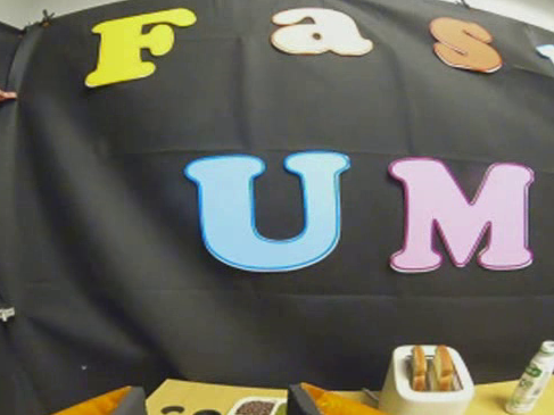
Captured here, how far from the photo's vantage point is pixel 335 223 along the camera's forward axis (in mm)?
763

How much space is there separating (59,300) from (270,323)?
532 mm

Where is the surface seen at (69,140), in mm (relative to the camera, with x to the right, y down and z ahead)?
(-492, -205, 771)

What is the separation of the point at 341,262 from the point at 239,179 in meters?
0.297

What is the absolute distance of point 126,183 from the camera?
785 mm

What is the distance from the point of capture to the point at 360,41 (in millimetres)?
772

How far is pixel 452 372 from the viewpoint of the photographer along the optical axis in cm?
47.5

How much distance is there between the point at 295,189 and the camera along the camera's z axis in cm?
76.9

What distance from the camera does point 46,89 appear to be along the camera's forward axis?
78.4cm

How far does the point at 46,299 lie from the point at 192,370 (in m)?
0.431

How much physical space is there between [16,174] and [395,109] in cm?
93.7

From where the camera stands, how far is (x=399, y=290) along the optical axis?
2.464ft

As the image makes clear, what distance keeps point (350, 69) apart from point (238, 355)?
0.794 meters

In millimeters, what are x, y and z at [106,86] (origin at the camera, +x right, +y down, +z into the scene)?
(-405, -360, 792)

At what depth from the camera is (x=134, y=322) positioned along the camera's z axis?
30.12 inches

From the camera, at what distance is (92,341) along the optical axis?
0.760m

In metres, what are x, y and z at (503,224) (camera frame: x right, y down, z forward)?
(0.524, 0.020, 0.717)

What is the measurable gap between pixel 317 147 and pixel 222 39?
1.264 feet
